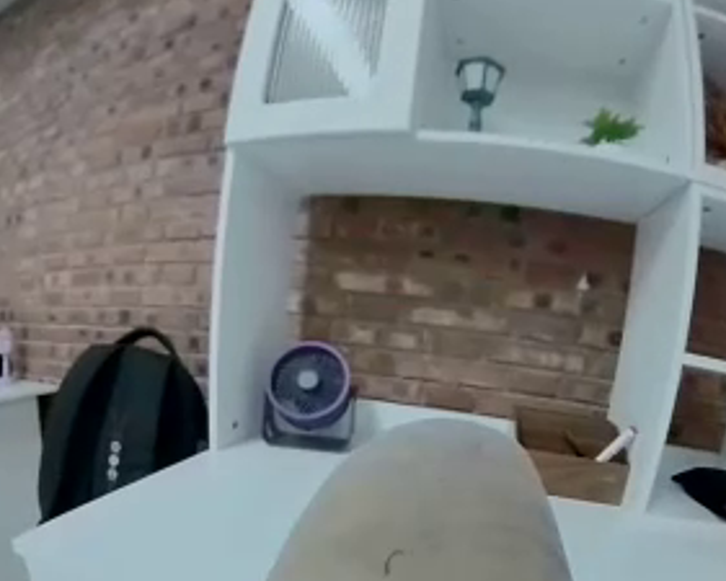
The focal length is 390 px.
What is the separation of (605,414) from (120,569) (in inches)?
35.00

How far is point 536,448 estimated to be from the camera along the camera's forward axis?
612mm

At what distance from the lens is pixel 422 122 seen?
0.59 metres

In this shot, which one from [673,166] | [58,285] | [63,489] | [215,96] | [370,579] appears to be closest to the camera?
[370,579]

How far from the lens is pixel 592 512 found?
1.470 ft

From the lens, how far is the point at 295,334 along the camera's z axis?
919mm

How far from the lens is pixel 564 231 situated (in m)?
0.80

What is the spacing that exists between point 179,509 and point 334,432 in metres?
0.33

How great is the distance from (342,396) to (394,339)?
0.25 metres

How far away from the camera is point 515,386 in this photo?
2.559ft

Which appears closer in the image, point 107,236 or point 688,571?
point 688,571

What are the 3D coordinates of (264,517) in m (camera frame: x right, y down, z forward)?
(-0.123, 0.258, 0.398)

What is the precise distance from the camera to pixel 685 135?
47.6cm

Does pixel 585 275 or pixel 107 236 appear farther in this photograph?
pixel 107 236

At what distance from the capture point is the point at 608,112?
56.3 centimetres

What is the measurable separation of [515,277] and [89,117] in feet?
4.53

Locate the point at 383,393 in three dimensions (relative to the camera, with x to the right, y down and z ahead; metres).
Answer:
(0.045, 0.227, 0.850)

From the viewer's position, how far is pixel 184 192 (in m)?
1.05

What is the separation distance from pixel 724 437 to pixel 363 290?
2.763 ft

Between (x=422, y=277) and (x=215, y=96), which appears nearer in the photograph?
(x=422, y=277)

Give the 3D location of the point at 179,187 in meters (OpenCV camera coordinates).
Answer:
(-0.485, -0.295, 1.059)

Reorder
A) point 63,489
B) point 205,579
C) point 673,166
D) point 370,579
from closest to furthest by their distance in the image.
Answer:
point 370,579, point 205,579, point 673,166, point 63,489
